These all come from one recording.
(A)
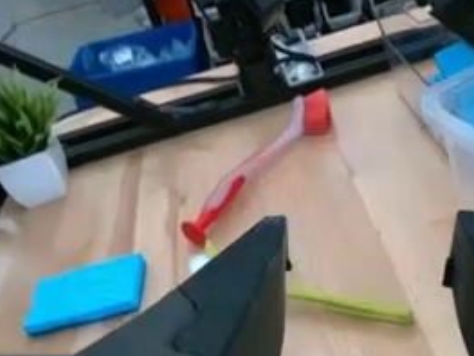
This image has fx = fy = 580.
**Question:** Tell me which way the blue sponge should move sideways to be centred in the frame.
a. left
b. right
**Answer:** b

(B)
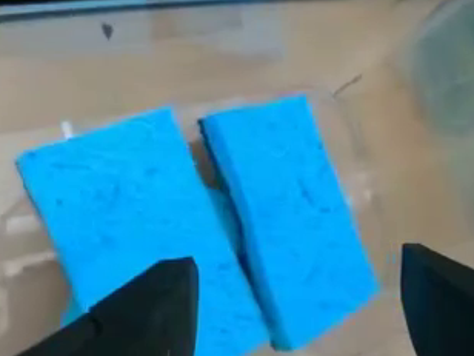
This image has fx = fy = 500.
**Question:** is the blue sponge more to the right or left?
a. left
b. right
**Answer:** b

